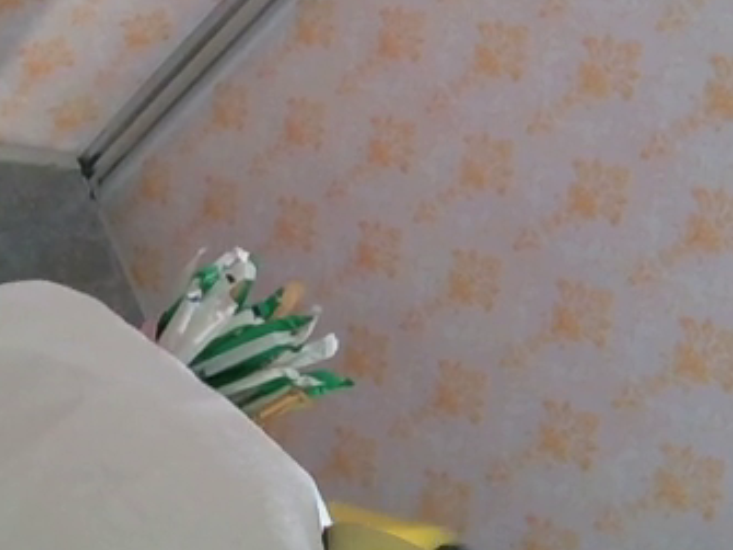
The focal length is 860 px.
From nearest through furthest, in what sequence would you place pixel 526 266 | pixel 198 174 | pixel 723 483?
pixel 723 483 → pixel 526 266 → pixel 198 174

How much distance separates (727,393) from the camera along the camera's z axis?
62.1 cm

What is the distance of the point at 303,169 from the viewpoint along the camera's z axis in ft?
2.64

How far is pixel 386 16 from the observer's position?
0.75m

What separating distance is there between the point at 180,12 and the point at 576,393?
0.49 metres

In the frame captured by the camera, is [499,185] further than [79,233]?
No

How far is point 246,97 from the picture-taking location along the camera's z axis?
0.84 meters

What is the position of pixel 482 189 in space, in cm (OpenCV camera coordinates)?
(9.5, -7.0, 71.2)

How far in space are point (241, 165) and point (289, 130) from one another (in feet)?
0.22

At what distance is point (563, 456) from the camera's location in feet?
2.23

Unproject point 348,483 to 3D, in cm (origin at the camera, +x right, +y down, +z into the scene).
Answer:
(-1.7, 18.8, 78.3)

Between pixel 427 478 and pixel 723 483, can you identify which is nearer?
pixel 723 483

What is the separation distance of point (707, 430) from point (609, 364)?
8.2cm

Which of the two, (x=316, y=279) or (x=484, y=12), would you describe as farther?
(x=316, y=279)

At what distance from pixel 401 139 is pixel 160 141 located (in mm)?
287

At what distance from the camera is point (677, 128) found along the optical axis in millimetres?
634

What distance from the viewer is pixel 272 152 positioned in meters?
0.82

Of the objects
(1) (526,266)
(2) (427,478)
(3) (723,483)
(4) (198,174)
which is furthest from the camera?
(4) (198,174)

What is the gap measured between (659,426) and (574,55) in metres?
0.29

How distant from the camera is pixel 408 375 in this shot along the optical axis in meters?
0.75

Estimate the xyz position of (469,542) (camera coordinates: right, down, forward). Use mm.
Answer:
(85, 222, 724)

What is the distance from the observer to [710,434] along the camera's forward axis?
627mm

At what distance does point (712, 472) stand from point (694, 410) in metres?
0.04
